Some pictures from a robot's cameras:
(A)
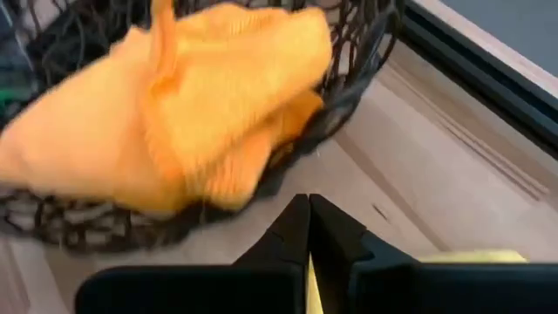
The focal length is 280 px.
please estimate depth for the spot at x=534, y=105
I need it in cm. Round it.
The spot at x=534, y=105 sits about 19 cm away.

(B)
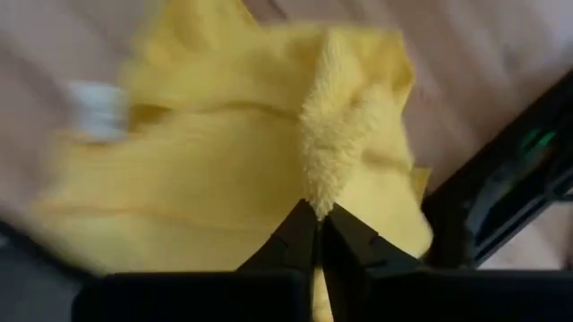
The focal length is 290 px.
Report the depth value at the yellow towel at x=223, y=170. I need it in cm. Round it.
Depth: 19 cm.

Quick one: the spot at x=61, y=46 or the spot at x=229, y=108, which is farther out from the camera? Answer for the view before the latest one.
Probably the spot at x=61, y=46.

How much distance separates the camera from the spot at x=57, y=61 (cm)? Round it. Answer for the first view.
The spot at x=57, y=61 sits about 31 cm away.

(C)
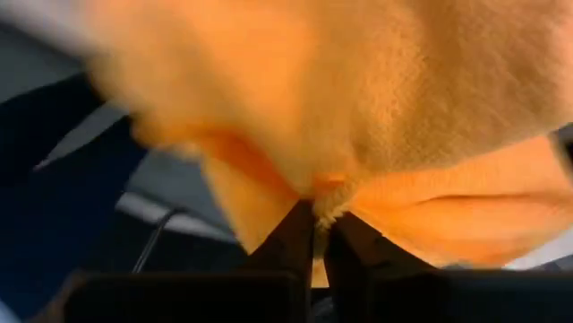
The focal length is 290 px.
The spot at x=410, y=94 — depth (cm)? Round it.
Maybe 12 cm.

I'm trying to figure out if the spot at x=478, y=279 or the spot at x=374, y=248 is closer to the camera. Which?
The spot at x=478, y=279 sits closer.

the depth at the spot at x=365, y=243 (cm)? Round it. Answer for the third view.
7 cm, roughly.

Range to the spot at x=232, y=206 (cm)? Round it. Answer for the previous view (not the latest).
It's roughly 19 cm from the lens.

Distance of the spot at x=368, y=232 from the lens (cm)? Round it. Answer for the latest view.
The spot at x=368, y=232 sits about 8 cm away.

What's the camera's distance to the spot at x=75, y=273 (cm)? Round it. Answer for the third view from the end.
Close to 26 cm.

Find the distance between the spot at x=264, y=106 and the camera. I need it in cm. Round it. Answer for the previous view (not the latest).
I'd estimate 18 cm.

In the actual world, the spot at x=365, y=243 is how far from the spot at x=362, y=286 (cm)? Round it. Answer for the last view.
That's roughly 1 cm.

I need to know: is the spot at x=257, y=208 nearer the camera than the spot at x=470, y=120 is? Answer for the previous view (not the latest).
Yes.

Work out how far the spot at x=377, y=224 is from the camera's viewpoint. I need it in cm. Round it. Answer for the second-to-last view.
About 19 cm from the camera.

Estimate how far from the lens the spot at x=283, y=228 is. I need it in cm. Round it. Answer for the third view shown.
Around 8 cm.

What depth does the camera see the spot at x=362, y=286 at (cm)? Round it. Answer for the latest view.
Approximately 6 cm.

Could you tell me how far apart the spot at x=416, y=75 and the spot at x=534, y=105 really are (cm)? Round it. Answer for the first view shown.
Just about 8 cm.

